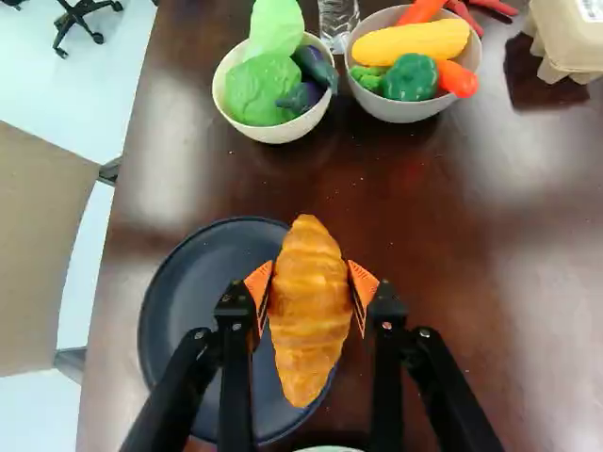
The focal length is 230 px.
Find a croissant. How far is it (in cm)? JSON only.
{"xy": [310, 325], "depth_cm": 15.4}
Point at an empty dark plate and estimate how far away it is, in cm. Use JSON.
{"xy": [194, 273], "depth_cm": 30.3}
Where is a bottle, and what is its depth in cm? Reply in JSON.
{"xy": [336, 20], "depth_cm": 36.3}
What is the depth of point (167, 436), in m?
0.082
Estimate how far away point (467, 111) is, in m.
0.314
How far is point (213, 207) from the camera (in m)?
0.330
